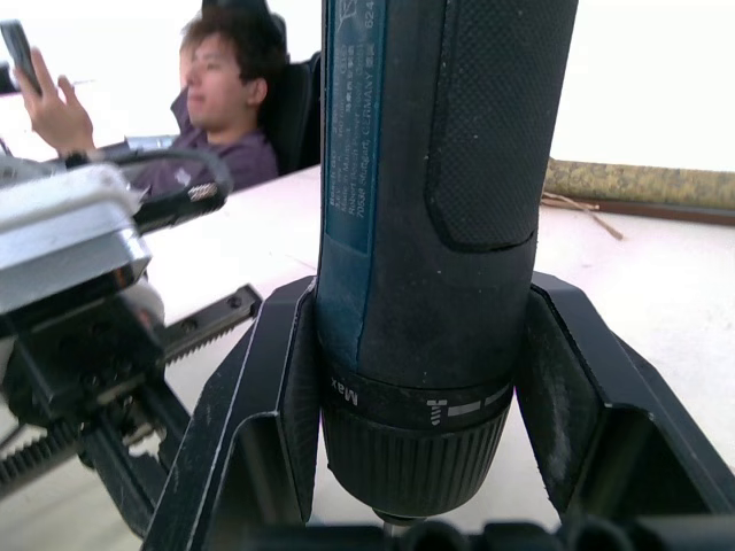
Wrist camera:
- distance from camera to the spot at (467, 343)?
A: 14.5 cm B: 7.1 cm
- B
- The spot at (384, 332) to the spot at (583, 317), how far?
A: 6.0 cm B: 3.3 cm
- B
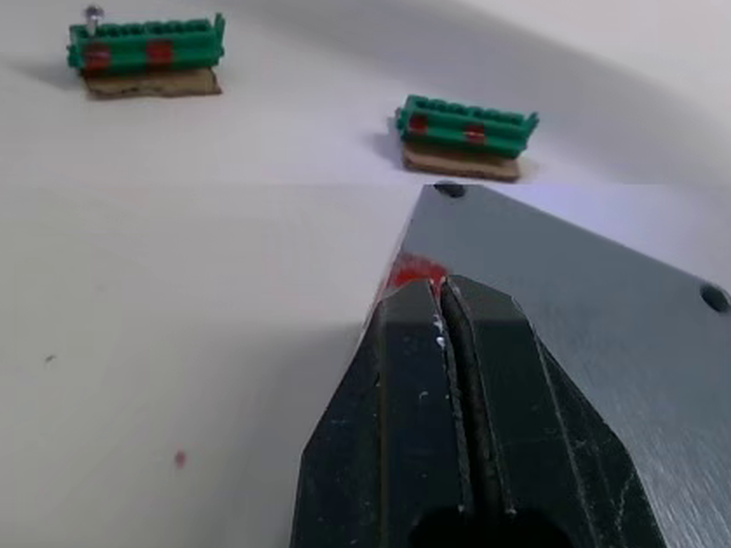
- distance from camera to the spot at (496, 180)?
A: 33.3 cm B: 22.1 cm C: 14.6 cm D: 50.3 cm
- B
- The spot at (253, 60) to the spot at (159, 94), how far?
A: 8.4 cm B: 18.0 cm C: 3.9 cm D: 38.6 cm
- C
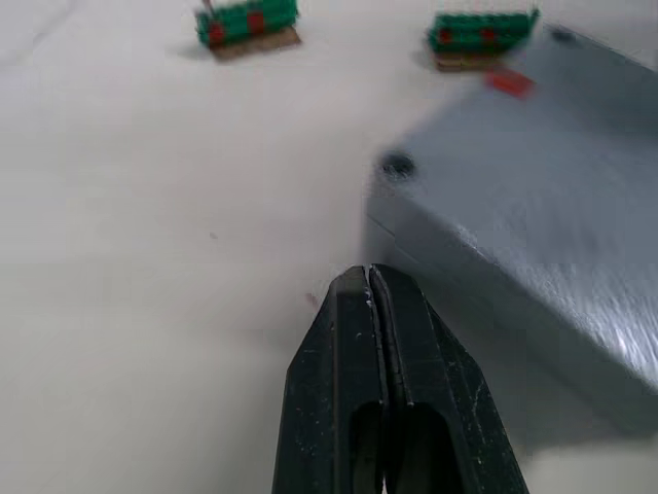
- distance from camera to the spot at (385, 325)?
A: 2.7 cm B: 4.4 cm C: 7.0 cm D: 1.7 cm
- C
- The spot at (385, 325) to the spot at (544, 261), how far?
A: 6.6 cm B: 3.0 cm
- B
